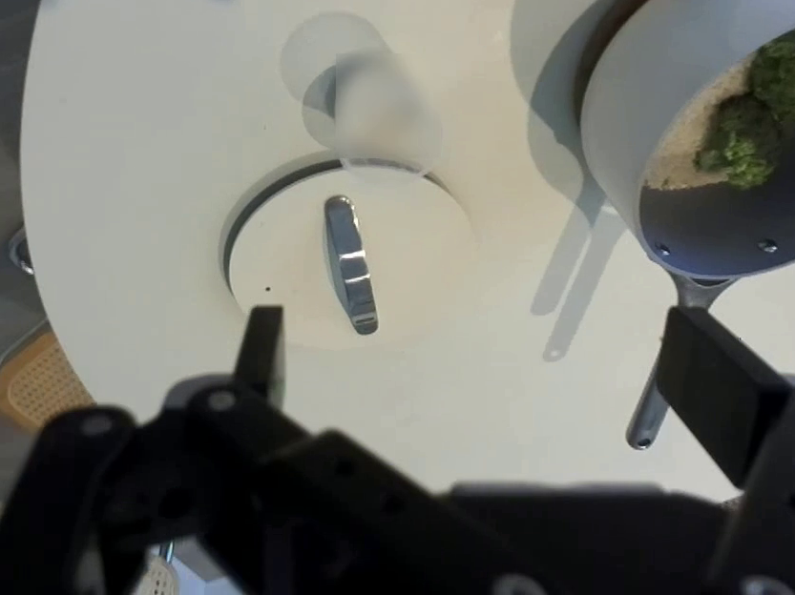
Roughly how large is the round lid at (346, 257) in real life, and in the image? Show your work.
True size ≈ 20.7 cm
Opposite edges: (227, 274), (476, 240)
Size in the image = √((476 − 227)² + (274 − 240)²) = 251 px
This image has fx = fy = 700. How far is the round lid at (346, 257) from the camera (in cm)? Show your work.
Depth = focal length × true size / size in the image = 700 × 20.7 / 251 = 57.7 cm
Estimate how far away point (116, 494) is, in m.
0.100
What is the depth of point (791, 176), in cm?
53.6
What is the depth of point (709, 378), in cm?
13.8
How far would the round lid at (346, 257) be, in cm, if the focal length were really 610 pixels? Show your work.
Depth = focal length × true size / size in the image = 610 × 20.7 / 251 = 50.3 cm
